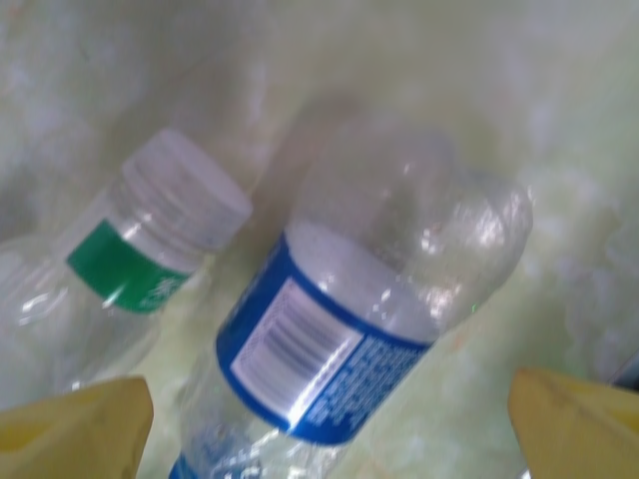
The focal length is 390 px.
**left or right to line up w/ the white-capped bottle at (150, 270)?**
Left.

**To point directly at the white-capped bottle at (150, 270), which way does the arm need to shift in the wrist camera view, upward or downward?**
Up.

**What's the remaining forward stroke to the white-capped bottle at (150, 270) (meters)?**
Around 0.033 m.

